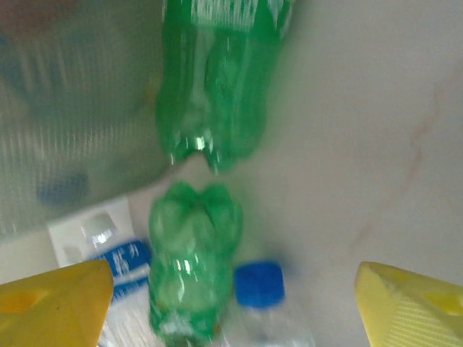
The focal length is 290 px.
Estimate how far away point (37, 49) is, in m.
0.11
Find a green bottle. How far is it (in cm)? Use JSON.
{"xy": [195, 228], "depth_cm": 16.5}
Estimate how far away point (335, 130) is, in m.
0.15
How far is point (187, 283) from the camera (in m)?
0.17
